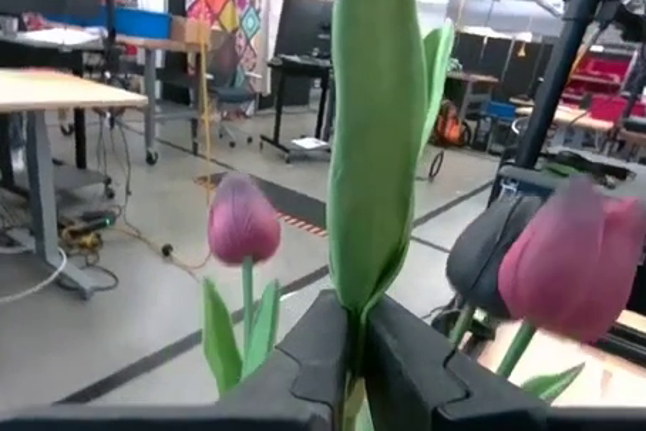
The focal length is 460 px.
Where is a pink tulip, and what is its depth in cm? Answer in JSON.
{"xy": [245, 229], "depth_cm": 21.4}
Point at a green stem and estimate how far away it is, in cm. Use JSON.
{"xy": [527, 330], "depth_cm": 14.0}
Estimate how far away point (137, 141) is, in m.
4.32
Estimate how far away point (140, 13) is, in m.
3.43
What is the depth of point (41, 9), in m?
2.59
